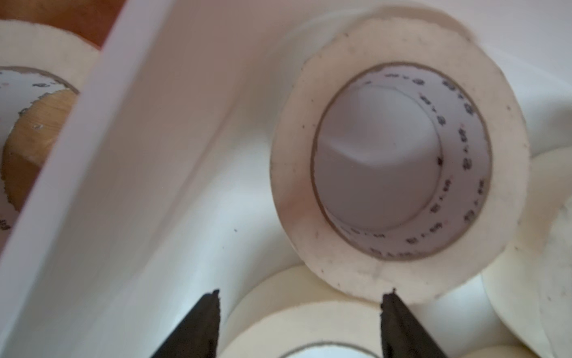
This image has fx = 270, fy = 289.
Along the camera's viewing axis, point (442, 153) is 0.150 m out.
The Euclidean distance from point (272, 342) to point (472, 94) measures 0.132 m.
The estimated depth of point (344, 245) from the camera is 0.119 m.
The 3D distance between point (458, 77) and point (344, 245) comes to 0.084 m.
